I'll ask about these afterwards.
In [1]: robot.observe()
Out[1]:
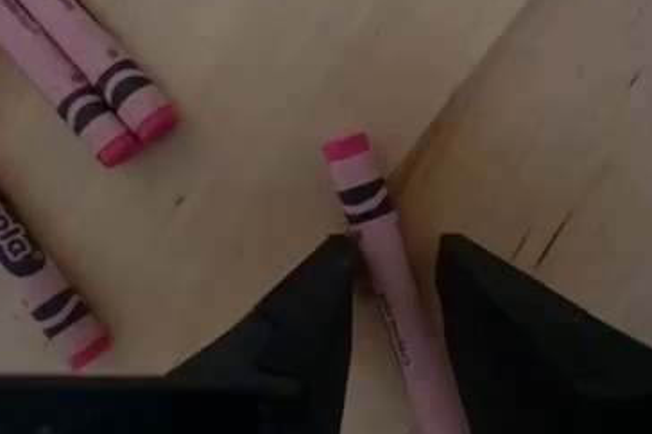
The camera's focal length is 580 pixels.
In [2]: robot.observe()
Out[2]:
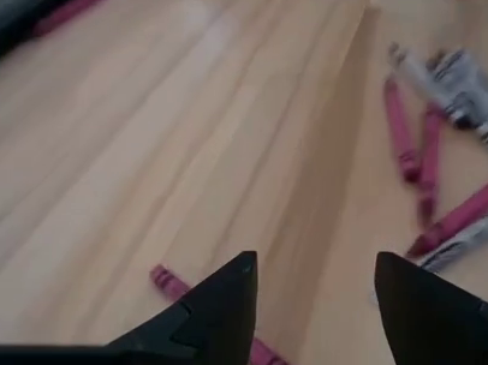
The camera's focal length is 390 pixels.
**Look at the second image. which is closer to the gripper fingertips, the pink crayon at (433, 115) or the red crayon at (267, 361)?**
the red crayon

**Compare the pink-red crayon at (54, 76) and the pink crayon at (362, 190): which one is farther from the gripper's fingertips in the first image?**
the pink-red crayon

